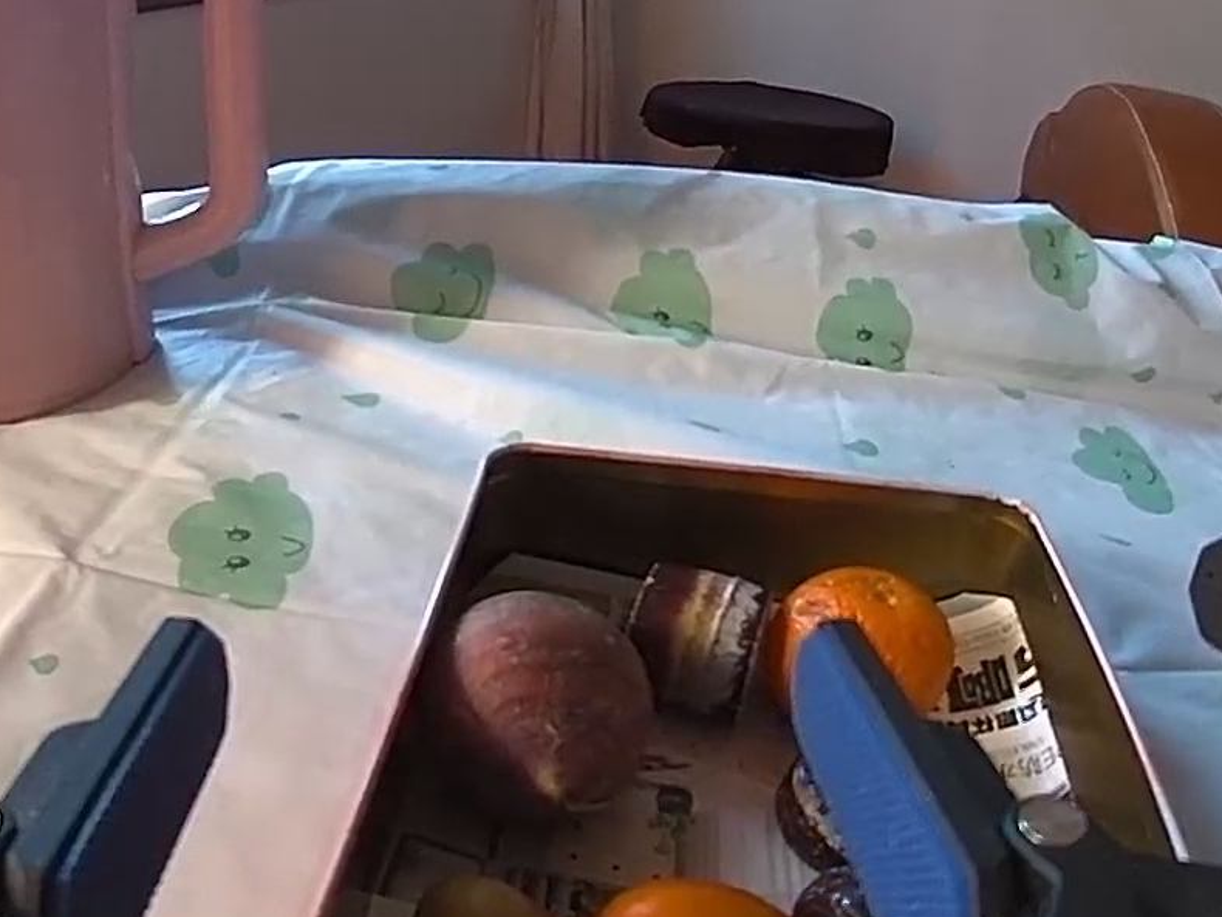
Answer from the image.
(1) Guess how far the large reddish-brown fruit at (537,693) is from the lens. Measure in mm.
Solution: 170 millimetres.
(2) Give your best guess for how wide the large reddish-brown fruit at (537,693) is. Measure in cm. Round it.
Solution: 4 centimetres.
